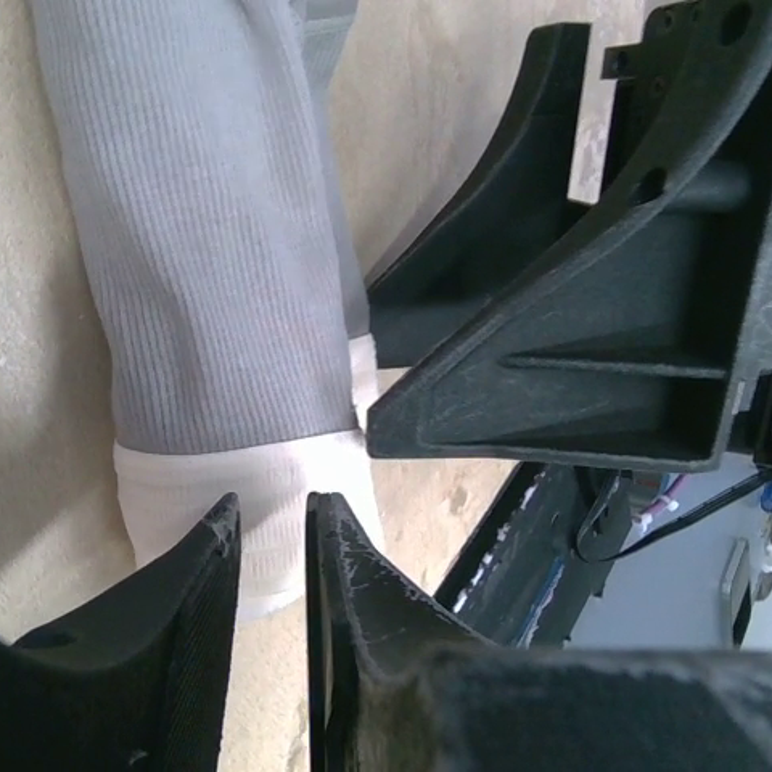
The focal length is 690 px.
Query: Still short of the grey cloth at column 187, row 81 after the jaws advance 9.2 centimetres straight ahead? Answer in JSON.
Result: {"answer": false}
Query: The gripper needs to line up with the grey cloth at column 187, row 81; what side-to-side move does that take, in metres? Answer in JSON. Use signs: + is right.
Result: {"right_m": -0.020}
